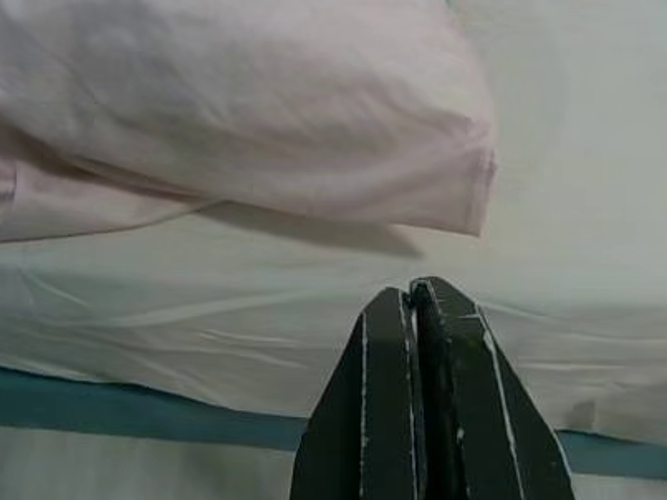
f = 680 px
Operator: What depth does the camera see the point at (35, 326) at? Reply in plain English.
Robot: About 0.439 meters from the camera.
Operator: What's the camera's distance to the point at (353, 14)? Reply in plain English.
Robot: That's 0.319 meters.
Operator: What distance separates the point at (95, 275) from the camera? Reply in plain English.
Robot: It's roughly 0.395 meters from the lens.
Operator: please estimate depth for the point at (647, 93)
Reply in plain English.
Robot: Maybe 0.451 meters.
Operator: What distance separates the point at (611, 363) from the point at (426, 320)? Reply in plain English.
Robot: About 0.383 meters, straight-line.
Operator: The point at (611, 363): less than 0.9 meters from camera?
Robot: yep
